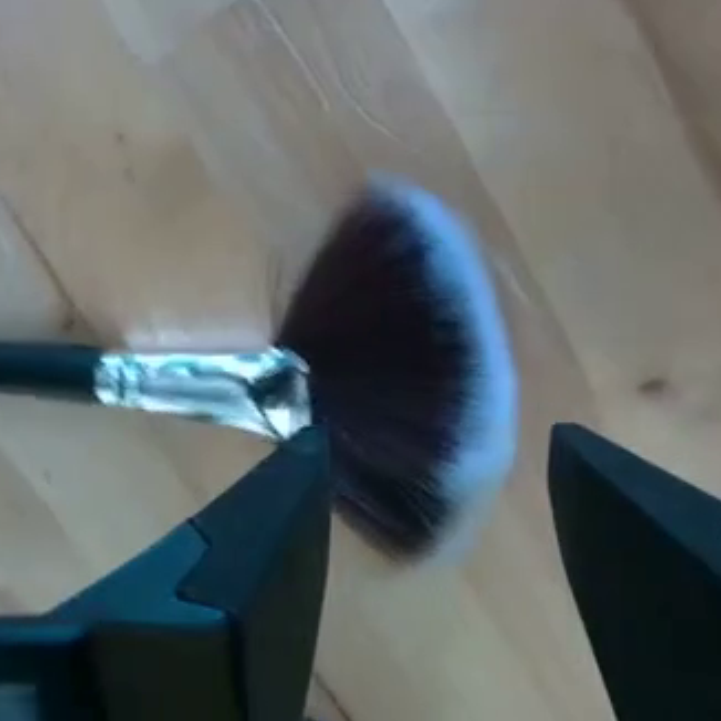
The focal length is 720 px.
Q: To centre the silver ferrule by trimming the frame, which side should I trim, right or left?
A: right
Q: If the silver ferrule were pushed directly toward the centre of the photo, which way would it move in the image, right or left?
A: right
